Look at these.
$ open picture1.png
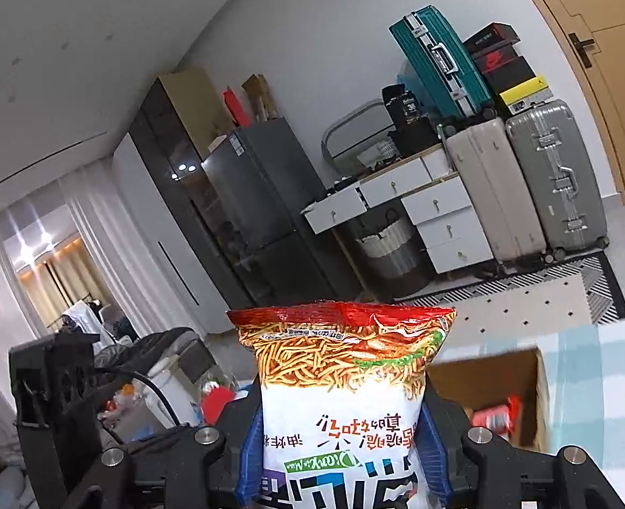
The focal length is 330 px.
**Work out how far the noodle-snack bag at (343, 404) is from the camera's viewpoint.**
0.09 m.

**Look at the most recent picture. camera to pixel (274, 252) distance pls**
2.92 m.

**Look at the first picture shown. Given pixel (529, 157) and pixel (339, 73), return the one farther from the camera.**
Pixel (339, 73).

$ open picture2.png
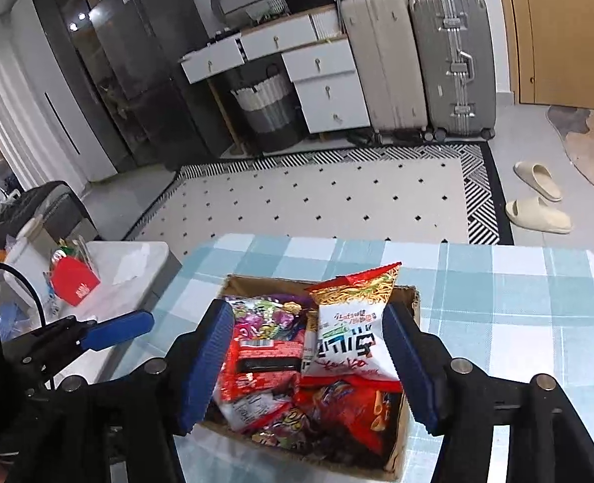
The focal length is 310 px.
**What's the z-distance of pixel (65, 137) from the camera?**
2.85 m.

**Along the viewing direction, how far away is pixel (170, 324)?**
0.47 m.

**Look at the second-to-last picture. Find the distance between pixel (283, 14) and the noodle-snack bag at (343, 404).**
3.21 m.

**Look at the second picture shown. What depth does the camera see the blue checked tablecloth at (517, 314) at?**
0.30 m.

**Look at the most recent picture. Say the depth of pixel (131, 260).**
0.88 m.

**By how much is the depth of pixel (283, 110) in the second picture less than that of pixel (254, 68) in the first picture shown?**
0.88 m.

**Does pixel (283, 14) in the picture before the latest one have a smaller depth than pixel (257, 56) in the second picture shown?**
No.

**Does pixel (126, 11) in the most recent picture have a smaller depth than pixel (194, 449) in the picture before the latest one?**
No.

